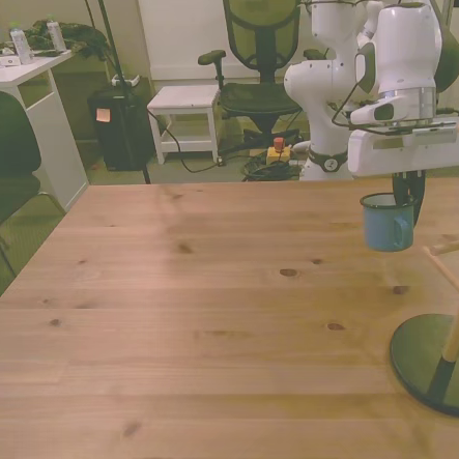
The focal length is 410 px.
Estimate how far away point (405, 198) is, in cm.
65.9
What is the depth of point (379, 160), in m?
0.631
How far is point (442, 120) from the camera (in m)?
0.649
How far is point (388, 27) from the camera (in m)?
0.607
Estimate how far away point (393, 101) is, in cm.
60.7
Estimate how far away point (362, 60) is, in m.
0.678
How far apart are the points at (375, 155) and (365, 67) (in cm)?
15.6
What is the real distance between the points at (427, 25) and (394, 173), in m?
0.222
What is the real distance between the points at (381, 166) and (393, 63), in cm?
15.3
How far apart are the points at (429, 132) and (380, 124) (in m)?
0.091
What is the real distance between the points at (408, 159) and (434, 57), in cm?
15.4
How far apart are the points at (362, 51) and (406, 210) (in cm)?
27.5
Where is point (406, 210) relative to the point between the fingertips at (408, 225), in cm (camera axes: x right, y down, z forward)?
-0.9, -2.4, -1.7
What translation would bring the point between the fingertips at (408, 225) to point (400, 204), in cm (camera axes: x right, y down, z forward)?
-1.7, -3.5, -1.0
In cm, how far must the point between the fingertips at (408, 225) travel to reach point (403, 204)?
4.2
